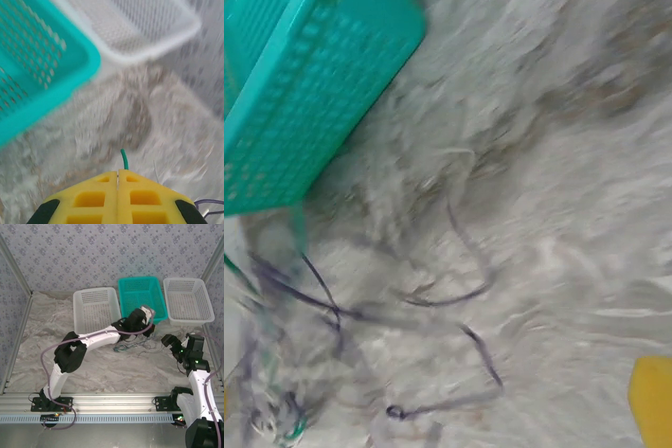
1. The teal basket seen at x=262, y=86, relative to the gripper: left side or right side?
Left
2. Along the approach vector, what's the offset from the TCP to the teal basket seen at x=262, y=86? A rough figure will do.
15 centimeters
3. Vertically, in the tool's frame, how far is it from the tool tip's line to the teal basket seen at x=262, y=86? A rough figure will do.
5 centimeters up
